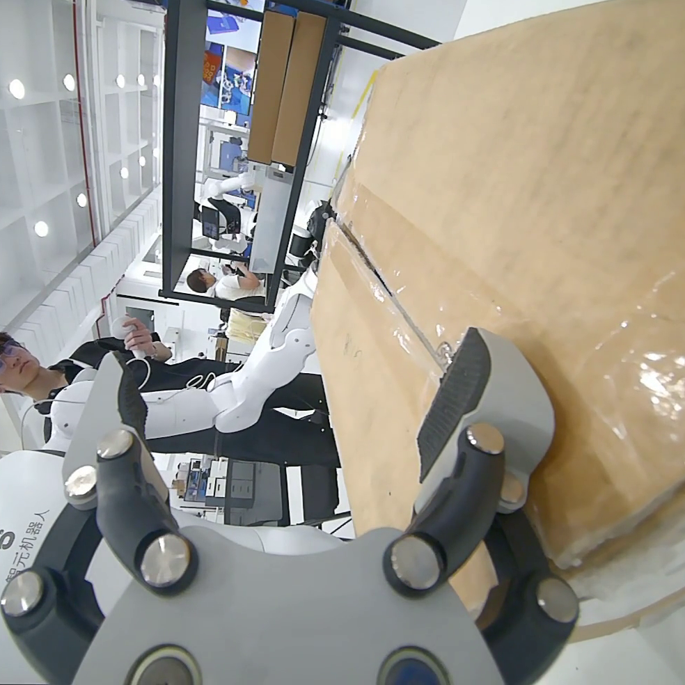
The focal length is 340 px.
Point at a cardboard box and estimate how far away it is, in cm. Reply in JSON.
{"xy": [275, 40], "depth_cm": 71.7}
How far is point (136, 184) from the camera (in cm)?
598.8
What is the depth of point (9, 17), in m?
3.405
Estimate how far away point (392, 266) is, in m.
0.184
